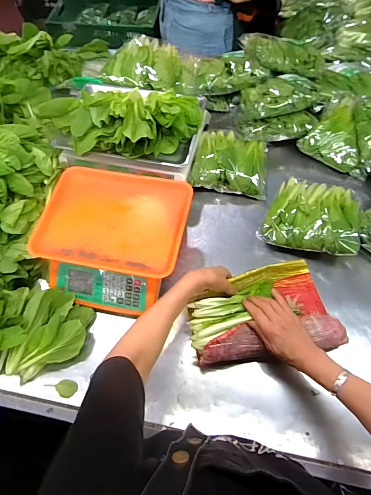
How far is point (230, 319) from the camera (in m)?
0.61
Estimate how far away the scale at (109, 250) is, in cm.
72.0
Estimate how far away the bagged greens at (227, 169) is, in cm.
84.8
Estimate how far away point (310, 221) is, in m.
0.71
